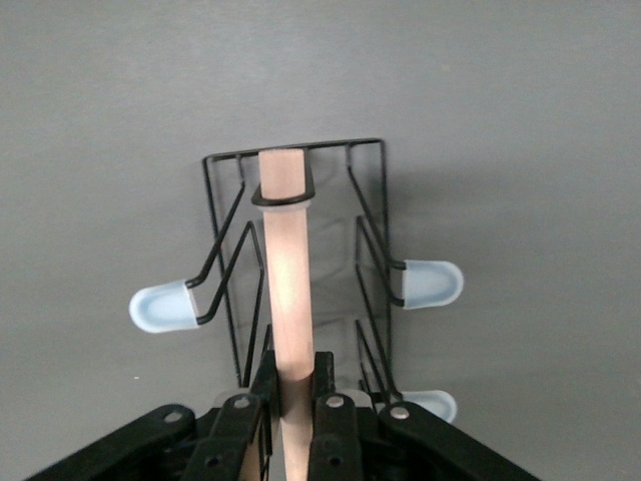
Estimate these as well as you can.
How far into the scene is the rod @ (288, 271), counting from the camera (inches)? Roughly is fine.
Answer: The distance between the lens and the rod @ (288, 271) is 5 inches.
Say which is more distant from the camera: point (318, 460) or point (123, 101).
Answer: Of point (318, 460) and point (123, 101), the camera is farther from point (123, 101).
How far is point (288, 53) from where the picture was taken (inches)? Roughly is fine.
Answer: From the lens, point (288, 53) is about 11 inches away.
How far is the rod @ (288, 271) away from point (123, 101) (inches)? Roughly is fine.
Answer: Measured in 3D, the distance from the rod @ (288, 271) to point (123, 101) is 9 inches.
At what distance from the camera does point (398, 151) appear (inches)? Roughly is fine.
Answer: The camera sees point (398, 151) at a depth of 11 inches.
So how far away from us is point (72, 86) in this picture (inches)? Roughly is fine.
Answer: Point (72, 86) is at a depth of 11 inches.
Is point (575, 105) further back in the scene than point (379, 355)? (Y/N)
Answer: N.
